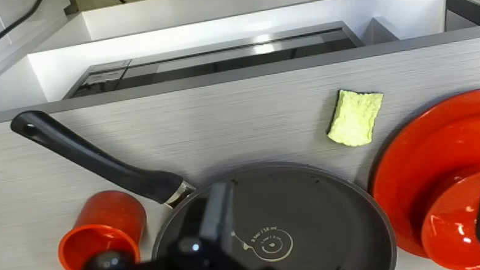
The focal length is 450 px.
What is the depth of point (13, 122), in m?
0.435
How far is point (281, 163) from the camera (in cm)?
55.8
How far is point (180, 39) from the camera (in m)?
0.963
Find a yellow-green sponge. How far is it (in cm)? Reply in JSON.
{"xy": [355, 118], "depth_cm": 53.0}
